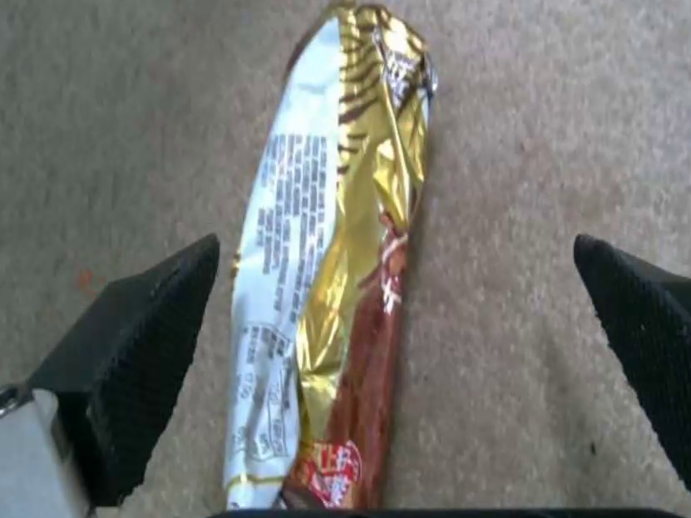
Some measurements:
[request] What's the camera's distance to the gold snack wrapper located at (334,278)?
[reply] The gold snack wrapper located at (334,278) sits 136 mm from the camera.
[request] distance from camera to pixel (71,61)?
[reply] Pixel (71,61) appears at a camera distance of 219 mm.
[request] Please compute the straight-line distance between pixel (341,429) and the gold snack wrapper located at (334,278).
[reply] A string stretched from pixel (341,429) to the gold snack wrapper located at (334,278) would measure 36 mm.
